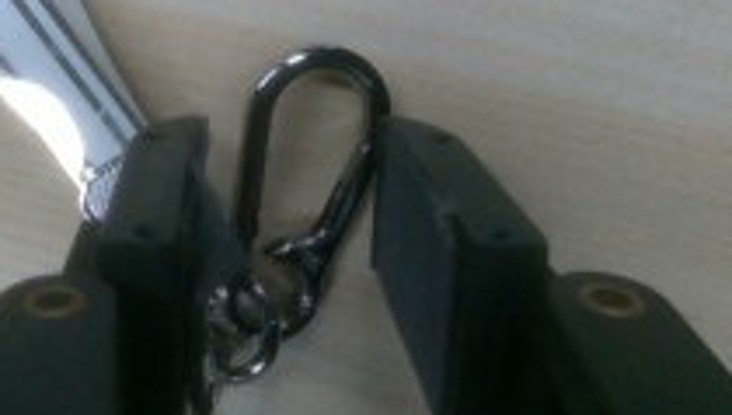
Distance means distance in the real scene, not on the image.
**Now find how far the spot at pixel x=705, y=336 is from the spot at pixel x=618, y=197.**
approx 1.0 inches

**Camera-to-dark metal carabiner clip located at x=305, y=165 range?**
Roughly 4.8 inches from the viewpoint.

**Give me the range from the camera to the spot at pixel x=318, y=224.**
I'd estimate 4.8 inches.

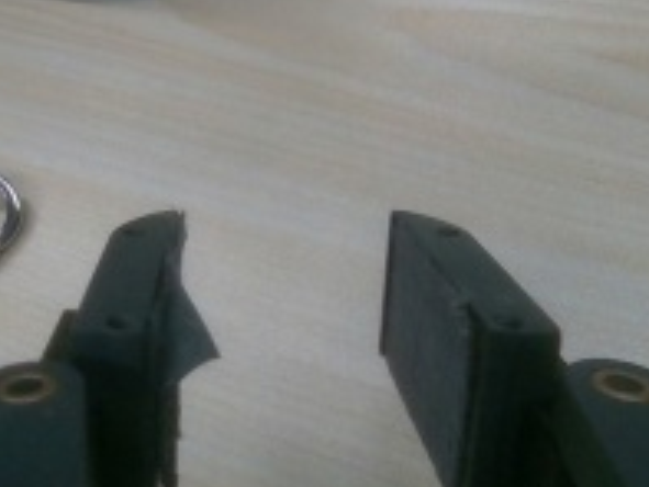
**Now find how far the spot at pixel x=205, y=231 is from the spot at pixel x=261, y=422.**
approx 1.8 inches

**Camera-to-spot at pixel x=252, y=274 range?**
Roughly 6.2 inches from the viewpoint.

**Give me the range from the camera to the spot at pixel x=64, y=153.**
I'd estimate 6.9 inches.

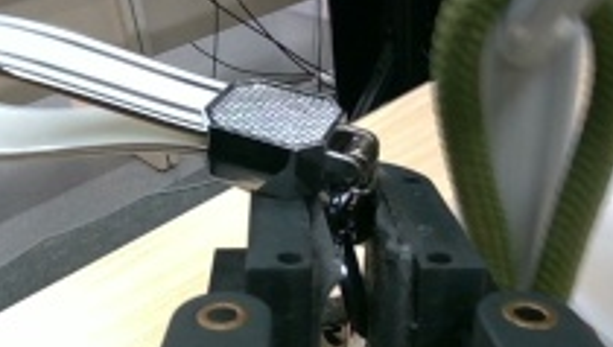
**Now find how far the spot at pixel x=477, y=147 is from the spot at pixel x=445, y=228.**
approx 0.7 inches

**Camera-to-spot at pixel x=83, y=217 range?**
Roughly 64.0 inches from the viewpoint.

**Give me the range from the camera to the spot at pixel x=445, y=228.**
I'd estimate 3.5 inches.

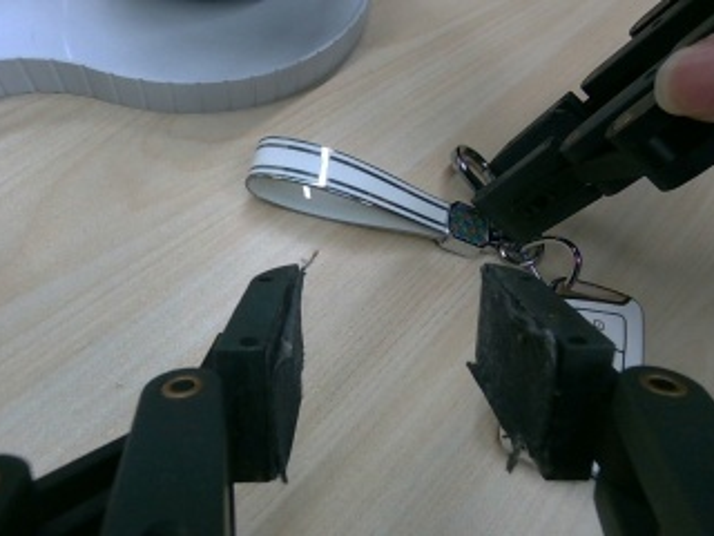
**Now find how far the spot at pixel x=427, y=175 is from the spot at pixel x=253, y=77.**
approx 3.0 inches

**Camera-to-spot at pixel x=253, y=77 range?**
Roughly 7.1 inches from the viewpoint.

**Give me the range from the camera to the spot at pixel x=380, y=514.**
I'd estimate 5.5 inches.

